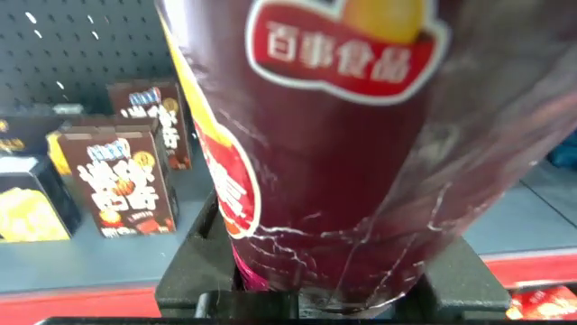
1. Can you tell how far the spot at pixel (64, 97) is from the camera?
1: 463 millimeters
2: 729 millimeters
1: 463 millimeters
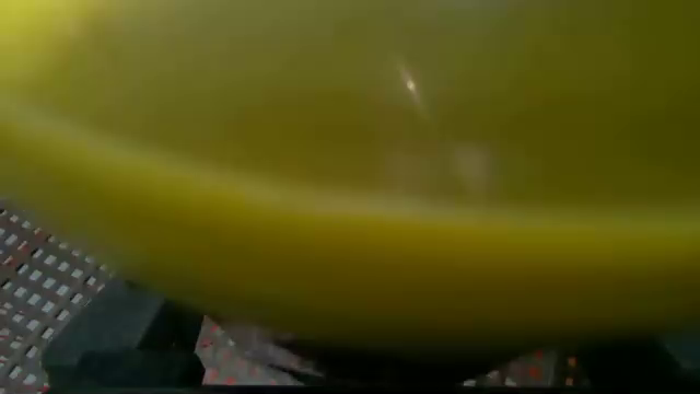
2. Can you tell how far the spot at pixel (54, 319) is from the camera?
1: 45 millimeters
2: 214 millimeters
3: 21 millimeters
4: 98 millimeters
2: 214 millimeters
